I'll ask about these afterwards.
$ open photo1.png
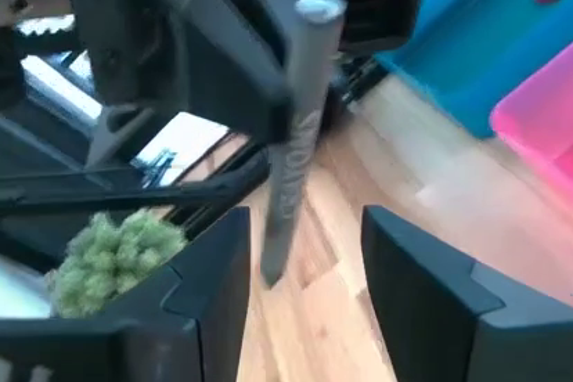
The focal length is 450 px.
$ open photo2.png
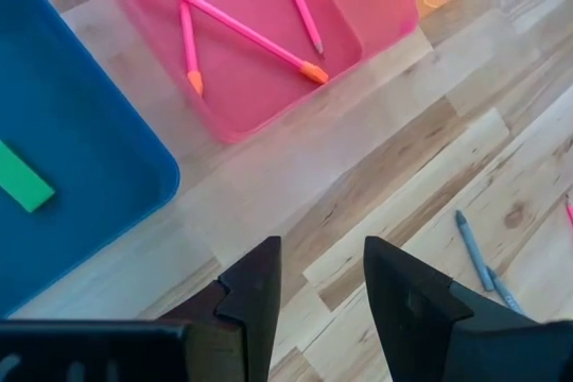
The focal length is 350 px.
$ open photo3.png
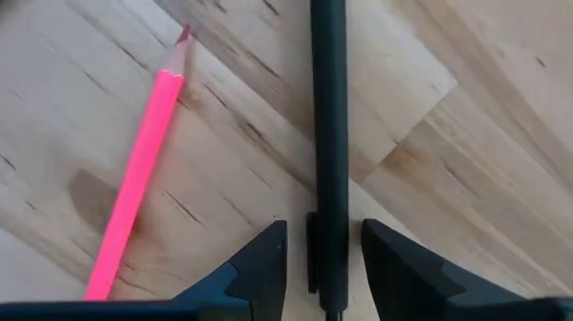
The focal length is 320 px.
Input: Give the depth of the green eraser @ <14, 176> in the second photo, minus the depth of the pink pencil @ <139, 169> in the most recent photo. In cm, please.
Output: 12.2 centimetres.
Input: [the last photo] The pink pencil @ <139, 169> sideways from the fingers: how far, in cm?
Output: 6.2 centimetres left.
